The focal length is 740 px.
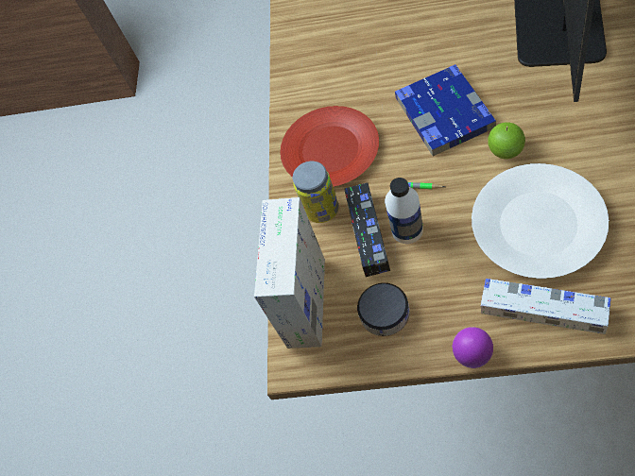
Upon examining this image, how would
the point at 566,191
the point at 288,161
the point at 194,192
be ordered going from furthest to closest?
the point at 194,192 → the point at 288,161 → the point at 566,191

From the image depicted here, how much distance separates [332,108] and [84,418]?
4.392ft

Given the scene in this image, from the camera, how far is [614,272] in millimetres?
1198

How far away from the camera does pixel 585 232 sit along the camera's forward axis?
4.049ft

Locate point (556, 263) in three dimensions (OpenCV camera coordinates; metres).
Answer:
(0.397, 0.043, 1.214)

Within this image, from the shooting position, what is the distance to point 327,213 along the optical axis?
1.333 meters

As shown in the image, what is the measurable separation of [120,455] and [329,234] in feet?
3.956

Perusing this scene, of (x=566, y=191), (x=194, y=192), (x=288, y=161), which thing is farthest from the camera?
(x=194, y=192)

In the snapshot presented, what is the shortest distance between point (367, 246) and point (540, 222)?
0.995 ft

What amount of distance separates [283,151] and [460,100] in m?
0.354

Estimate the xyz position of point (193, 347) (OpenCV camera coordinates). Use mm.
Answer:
(-382, 336, 2307)

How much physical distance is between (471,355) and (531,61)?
25.24 inches

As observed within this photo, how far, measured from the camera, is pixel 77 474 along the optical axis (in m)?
2.179

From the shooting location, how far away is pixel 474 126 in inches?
54.06

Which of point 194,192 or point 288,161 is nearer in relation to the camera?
point 288,161

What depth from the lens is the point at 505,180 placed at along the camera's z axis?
1.308 m

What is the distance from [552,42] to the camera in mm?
1451

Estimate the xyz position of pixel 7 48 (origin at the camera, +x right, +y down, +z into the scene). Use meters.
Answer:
(-1.086, -0.664, 2.660)

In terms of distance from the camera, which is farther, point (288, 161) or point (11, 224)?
point (11, 224)

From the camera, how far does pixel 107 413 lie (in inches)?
88.81

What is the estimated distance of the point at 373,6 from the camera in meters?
1.610

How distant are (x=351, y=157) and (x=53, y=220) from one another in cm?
160.1
